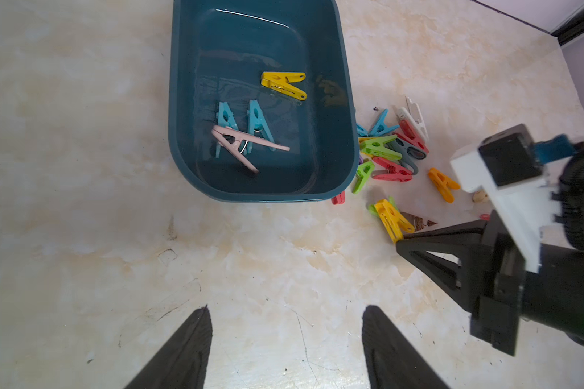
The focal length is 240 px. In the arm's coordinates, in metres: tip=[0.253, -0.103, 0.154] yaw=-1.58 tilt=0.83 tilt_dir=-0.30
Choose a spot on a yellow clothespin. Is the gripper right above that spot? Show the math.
Yellow clothespin: pixel (283, 84)
Spot straight below the gripper: (235, 295)
Gap right in the picture ~ 0.040 m
Gap up in the picture ~ 0.209 m
Picture right, in the arm's axes = (cos(yaw), sin(yaw)) = (cos(-1.58), sin(-1.58)) = (-0.009, -1.000)
Picture up, in the arm's axes = (-sin(yaw), cos(yaw)) = (1.000, -0.009)
Move = gap right * picture right + gap up * picture up = 0.040 * (-0.009, -1.000) + 0.209 * (1.000, -0.009) = (0.209, -0.042) m
New position = tip + move = (0.253, -0.103) + (0.209, -0.042) = (0.462, -0.145) m
Distance to move = sqrt(0.209**2 + (-0.042)**2) = 0.213 m
Lined up (within 0.02 m)? 0.213 >= 0.02, so no
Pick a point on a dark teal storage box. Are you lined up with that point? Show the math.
Dark teal storage box: pixel (332, 71)
Spot straight below the gripper: (235, 295)
Gap right in the picture ~ 0.085 m
Gap up in the picture ~ 0.210 m
Picture right, in the arm's axes = (cos(yaw), sin(yaw)) = (cos(-1.58), sin(-1.58)) = (-0.009, -1.000)
Picture up, in the arm's axes = (-sin(yaw), cos(yaw)) = (1.000, -0.009)
Move = gap right * picture right + gap up * picture up = 0.085 * (-0.009, -1.000) + 0.210 * (1.000, -0.009) = (0.209, -0.087) m
New position = tip + move = (0.253, -0.103) + (0.209, -0.087) = (0.462, -0.190) m
Distance to move = sqrt(0.209**2 + (-0.087)**2) = 0.226 m
Lined up (within 0.02 m)? 0.226 >= 0.02, so no
